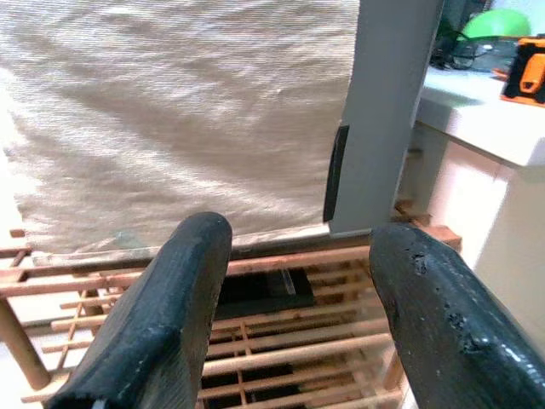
- distance camera point (344, 190)
[A] 21.0 in
[B] 10.0 in
[C] 14.5 in
[D] 30.4 in
- C
- How much more distant than point (276, 42) is point (361, 182)?
[A] 2.3 in
[B] 3.9 in
[C] 1.4 in
[D] 0.8 in
- B
- What is the true 3D distance from point (426, 326) to point (272, 181)?
[A] 11.0 in
[B] 19.2 in
- A
- Estimate the camera's range to point (266, 122).
[A] 19.0 in
[B] 30.0 in
[C] 12.0 in
[D] 47.5 in
- C
- Relative to the camera, is point (216, 239) farther off than point (272, 181)?
[A] No
[B] Yes
- A
- Give me the depth of point (426, 326).
[A] 5.2 in
[B] 2.7 in
- B
- Kindly provide the distance between point (266, 122) and point (276, 42).
[A] 2.6 in
[B] 4.8 in
[C] 1.4 in
- A
